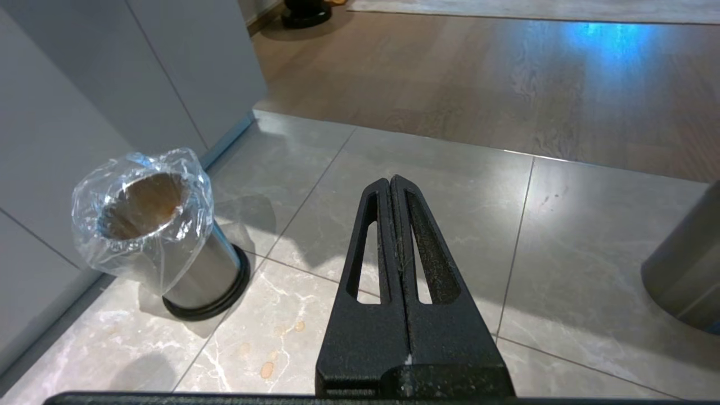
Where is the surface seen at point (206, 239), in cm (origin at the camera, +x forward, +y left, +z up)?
(73.4, 31.6, -6.8)

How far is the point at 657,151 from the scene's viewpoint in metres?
1.031

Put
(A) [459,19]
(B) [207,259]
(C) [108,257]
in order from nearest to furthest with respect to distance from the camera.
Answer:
(C) [108,257] < (B) [207,259] < (A) [459,19]

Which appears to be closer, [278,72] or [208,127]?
[208,127]

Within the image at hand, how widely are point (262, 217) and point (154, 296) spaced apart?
1.103 feet

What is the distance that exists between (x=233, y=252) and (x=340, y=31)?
1.363 metres

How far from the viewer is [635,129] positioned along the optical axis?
1.100 metres

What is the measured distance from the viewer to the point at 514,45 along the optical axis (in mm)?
1514

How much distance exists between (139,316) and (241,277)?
0.879 ft

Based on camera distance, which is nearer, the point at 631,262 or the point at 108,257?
the point at 108,257

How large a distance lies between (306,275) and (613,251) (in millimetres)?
730

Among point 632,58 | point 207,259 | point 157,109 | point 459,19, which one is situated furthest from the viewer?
point 459,19

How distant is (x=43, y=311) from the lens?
0.835 m

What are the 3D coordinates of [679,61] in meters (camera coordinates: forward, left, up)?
(1.301, -1.153, 0.526)

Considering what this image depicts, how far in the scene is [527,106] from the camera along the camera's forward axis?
123.4cm

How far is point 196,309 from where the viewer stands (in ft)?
2.794

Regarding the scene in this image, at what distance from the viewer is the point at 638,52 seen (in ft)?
4.490

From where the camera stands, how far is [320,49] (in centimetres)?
170.8

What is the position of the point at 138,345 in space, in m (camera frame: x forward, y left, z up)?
(0.837, 0.522, -0.326)

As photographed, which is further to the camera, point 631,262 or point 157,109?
point 157,109

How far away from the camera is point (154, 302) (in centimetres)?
90.4

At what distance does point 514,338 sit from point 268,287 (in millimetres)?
570

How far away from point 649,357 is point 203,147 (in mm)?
1222
